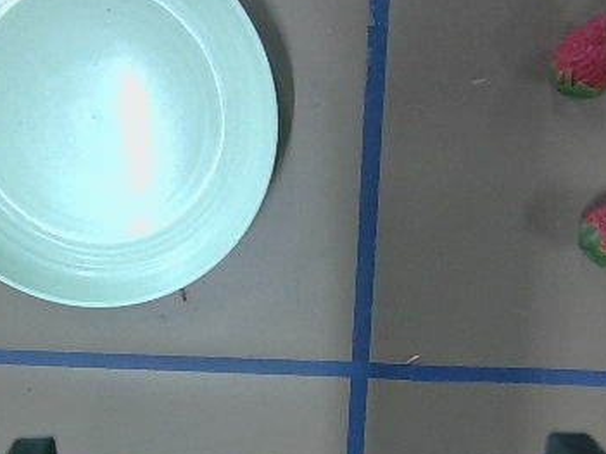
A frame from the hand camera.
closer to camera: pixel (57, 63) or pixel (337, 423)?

Pixel (57, 63)

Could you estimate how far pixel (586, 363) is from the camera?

About 45.7 cm

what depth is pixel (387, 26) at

About 40.6 cm

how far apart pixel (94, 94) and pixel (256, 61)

About 8.8 cm

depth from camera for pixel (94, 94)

About 41.3 cm

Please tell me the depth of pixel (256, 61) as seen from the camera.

About 39.4 cm

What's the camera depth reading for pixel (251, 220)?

About 41.3 cm

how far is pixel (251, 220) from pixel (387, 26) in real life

About 11.7 cm

